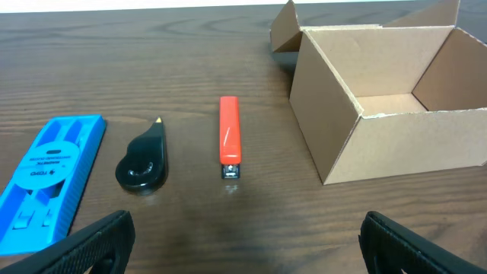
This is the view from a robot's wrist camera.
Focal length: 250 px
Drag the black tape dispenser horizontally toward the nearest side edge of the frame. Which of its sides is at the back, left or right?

Right

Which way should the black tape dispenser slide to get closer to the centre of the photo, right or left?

Right

